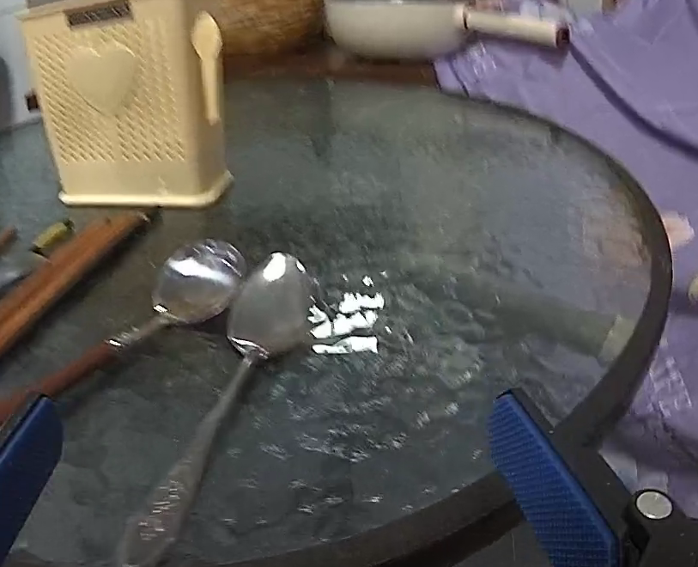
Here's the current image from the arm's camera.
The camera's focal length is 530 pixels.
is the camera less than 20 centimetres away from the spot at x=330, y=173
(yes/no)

No

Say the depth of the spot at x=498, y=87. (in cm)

About 79.6 centimetres from the camera.

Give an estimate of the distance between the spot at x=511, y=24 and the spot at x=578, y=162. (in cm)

Around 43.1 centimetres.

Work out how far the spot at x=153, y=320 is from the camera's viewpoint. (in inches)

It's roughly 9.7 inches from the lens.

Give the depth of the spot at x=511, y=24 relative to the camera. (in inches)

Around 29.4 inches.

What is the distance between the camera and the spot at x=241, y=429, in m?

Roughly 0.191 metres.

